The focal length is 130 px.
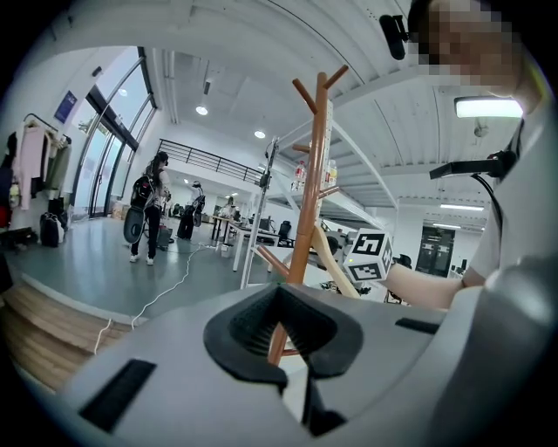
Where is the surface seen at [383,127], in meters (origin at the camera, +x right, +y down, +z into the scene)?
(1.523, -1.359, 1.324)

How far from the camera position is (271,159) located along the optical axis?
1018 mm

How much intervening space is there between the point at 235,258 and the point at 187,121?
5637 millimetres

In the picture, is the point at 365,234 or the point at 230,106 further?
the point at 230,106

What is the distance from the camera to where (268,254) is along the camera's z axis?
255mm

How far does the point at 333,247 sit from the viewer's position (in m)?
0.30

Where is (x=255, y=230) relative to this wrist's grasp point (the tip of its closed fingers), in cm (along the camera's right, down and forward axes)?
(-18.6, 2.3, 92.4)

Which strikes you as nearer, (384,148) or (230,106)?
(384,148)

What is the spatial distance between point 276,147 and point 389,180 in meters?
3.21

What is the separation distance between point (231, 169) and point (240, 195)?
1.18 m

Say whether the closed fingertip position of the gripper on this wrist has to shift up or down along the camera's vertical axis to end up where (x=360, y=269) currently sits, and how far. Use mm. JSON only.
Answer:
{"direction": "down", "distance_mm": 36}

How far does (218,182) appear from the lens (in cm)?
499.6

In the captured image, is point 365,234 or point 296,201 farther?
point 296,201

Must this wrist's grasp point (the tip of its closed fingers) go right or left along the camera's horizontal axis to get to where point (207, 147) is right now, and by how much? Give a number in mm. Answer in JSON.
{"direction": "left", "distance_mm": 2839}

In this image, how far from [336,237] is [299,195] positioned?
18.65 inches

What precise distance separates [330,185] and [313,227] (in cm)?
49.0

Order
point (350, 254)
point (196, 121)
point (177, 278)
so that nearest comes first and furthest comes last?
point (350, 254) < point (177, 278) < point (196, 121)

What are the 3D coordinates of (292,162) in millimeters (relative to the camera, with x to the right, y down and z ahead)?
(148, -567, 1197)

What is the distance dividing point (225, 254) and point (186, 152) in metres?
4.40

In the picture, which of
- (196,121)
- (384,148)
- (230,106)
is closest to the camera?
(384,148)

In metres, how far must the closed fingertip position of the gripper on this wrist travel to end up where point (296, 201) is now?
0.74

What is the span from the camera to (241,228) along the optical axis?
228.4 centimetres

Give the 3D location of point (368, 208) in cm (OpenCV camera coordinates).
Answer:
(164.4, -23.8, 207.7)

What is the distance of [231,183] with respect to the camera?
5227mm

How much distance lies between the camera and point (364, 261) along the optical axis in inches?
7.86

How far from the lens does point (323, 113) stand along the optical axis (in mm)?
248

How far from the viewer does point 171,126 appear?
3.46 metres
